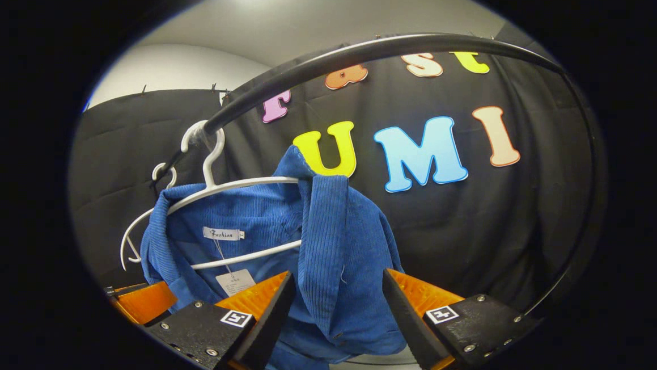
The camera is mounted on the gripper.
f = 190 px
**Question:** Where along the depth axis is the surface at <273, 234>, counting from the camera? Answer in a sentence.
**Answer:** Seen from the camera, the surface at <273, 234> lies at a depth of 22.1 centimeters.

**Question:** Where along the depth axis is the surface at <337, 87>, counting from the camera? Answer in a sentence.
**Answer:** Seen from the camera, the surface at <337, 87> lies at a depth of 81.5 centimeters.

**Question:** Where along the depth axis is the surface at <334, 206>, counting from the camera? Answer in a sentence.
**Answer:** Seen from the camera, the surface at <334, 206> lies at a depth of 14.7 centimeters.

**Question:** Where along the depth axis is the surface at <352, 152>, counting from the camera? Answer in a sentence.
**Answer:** Seen from the camera, the surface at <352, 152> lies at a depth of 82.5 centimeters.

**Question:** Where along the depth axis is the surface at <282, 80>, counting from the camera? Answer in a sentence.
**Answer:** Seen from the camera, the surface at <282, 80> lies at a depth of 11.4 centimeters.

